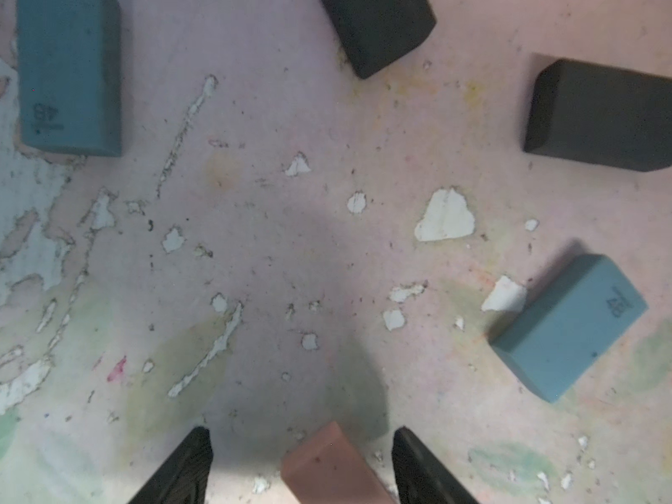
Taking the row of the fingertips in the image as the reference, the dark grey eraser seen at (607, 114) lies above it.
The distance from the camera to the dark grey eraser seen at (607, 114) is 87 millimeters.
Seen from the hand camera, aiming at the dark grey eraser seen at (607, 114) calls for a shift up.
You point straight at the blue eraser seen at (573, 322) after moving 88 millimeters right and 30 millimeters up.
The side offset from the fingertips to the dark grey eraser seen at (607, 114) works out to 93 millimeters right.
